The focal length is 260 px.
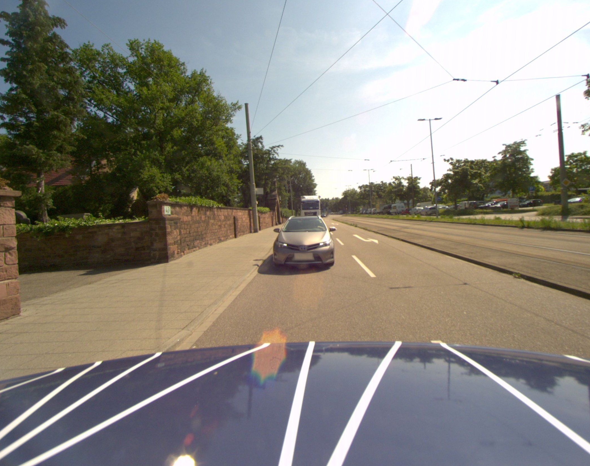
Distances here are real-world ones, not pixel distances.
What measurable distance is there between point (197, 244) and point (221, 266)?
136 inches

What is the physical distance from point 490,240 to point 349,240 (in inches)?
259

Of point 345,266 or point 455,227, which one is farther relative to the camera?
point 455,227

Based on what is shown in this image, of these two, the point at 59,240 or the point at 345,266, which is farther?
the point at 59,240

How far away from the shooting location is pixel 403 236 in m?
14.5

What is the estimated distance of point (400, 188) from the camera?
188 ft

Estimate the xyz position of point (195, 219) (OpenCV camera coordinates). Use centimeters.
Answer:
(-424, -60, 1137)

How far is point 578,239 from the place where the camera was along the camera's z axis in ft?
30.2

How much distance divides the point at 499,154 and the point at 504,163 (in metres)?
2.11

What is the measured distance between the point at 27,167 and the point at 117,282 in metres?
7.07

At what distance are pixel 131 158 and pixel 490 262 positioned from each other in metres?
24.1

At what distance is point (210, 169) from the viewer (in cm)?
2693

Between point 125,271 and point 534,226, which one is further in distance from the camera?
point 534,226

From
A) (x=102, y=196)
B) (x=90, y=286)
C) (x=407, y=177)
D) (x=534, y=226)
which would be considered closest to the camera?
(x=90, y=286)

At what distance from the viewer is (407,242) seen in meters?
12.1

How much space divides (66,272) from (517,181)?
1821 inches

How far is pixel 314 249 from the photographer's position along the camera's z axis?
23.4 feet

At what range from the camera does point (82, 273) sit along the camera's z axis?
8.68m

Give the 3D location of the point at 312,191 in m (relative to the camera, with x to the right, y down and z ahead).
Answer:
(5.40, -11.83, 72.35)

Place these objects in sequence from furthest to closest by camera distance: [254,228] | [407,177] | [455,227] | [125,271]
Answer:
[407,177], [254,228], [455,227], [125,271]

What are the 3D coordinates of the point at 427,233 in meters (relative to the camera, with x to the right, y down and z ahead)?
(8.00, 0.04, 14.85)

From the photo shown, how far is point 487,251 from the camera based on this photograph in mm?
8464

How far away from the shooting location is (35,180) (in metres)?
10.5
